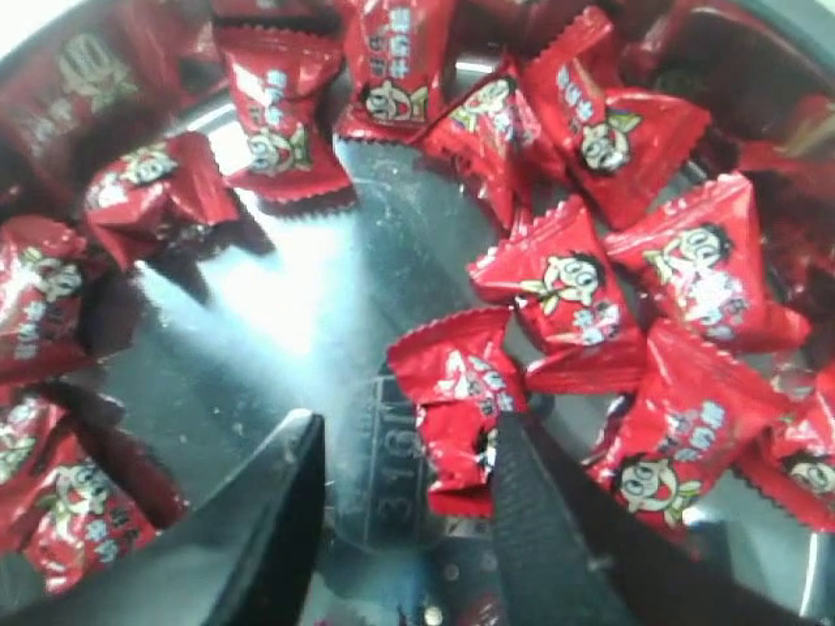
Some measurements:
(1) If we only count the gripper's forward direction, how far is the red candy at column 694, row 254 from the fingertips? In centimeters, please. No need to be exact.
Solution: roughly 2cm
(2) Looking through the gripper camera, what's the vertical distance between the gripper's aim line and the red candy at column 694, row 254? In centimeters, please. No need to be exact.
Solution: up: 3cm
(3) Is the red candy at column 694, row 254 on the left or right of the gripper as seen in the photo?
Solution: right
